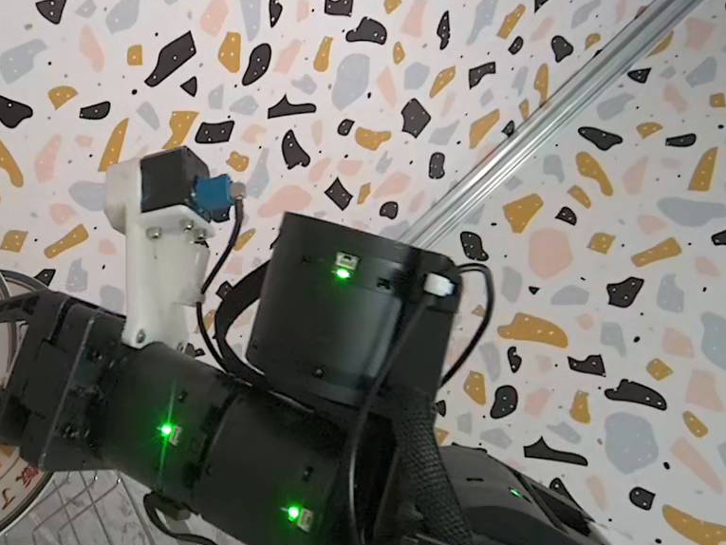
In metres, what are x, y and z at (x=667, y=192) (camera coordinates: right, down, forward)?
(0.352, -0.096, 0.936)

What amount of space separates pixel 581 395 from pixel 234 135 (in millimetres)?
509

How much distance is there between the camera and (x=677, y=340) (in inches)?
34.45

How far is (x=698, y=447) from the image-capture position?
2.727 ft

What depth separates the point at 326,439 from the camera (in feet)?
0.816

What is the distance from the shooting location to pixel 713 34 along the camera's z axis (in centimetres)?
98.3

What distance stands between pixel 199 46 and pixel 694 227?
2.095 feet

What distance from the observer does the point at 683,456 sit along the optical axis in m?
0.832

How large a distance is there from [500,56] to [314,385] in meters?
0.718

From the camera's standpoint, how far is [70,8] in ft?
1.580

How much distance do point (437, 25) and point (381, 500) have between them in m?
0.632

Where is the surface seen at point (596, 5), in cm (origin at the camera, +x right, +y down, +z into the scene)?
(27.6, -32.1, 92.9)

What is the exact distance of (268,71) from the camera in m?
0.655

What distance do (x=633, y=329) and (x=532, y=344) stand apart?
10.7 centimetres

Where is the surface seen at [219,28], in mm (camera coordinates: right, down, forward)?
(-137, -216, 587)

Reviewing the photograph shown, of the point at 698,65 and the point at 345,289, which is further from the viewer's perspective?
the point at 698,65

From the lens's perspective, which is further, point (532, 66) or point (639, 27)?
point (639, 27)

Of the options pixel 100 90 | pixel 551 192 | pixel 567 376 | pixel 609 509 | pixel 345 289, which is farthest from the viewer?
pixel 551 192

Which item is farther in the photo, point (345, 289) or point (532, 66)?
point (532, 66)

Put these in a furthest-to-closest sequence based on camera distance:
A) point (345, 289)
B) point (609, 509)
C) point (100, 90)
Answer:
1. point (609, 509)
2. point (100, 90)
3. point (345, 289)

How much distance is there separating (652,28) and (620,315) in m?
0.368

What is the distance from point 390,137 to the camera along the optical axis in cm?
83.6

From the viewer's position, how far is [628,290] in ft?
2.974
